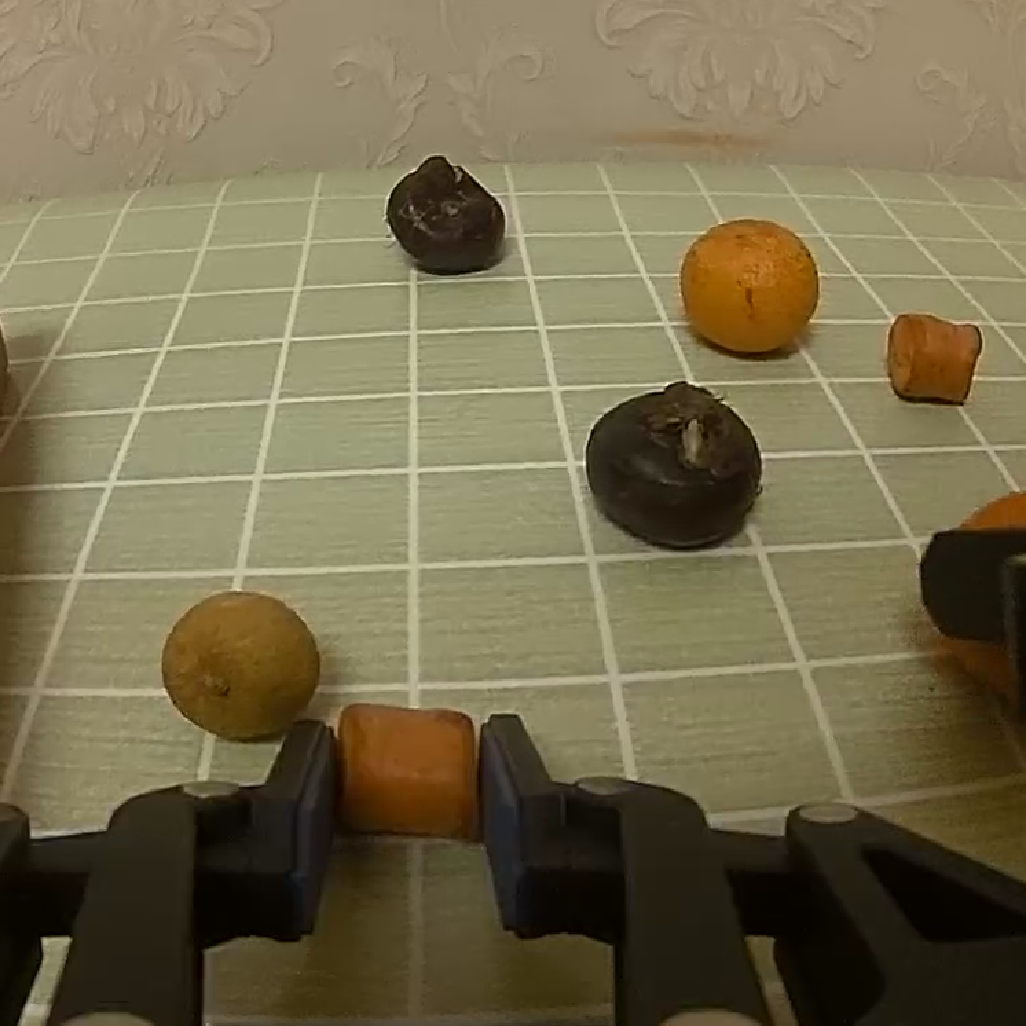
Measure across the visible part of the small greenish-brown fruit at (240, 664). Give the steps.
Actual size: about 2.6 cm
Opposite edges: (187, 718), (293, 612)
Apparent size = sqrt((293 - 187)^2 + (718 - 612)^2) = 150 px
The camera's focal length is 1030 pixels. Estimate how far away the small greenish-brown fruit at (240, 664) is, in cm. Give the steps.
Depth = focal length * actual size / apparent size = 1030 * 2.6 / 150 = 17.9 cm
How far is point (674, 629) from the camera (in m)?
0.199
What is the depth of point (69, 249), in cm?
36.0
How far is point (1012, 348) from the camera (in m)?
0.282
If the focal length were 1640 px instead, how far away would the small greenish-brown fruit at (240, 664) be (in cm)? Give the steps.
Depth = focal length * actual size / apparent size = 1640 * 2.6 / 150 = 28.4 cm
